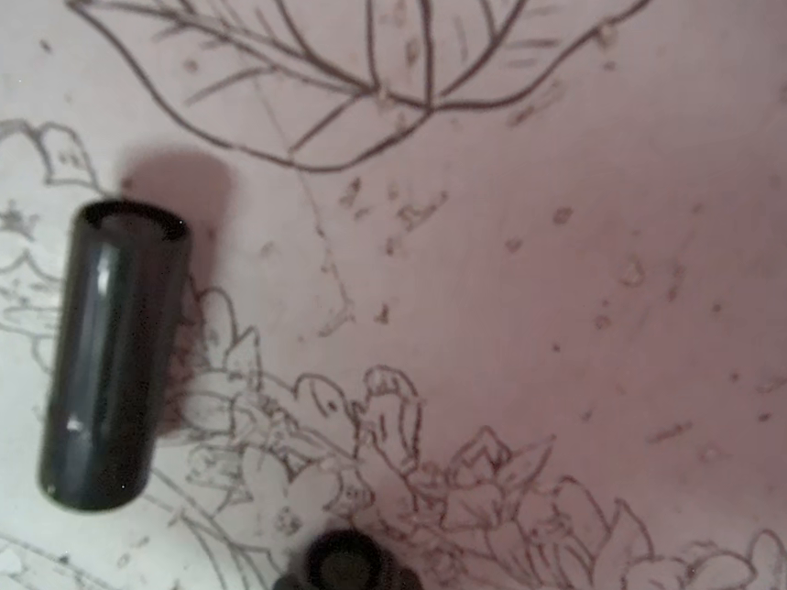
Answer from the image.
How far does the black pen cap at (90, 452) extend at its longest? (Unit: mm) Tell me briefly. Somewhere around 36 millimetres.
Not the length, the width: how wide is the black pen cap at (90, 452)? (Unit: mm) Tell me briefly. 13 millimetres or so.
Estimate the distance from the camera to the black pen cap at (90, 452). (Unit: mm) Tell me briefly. 74 millimetres or so.
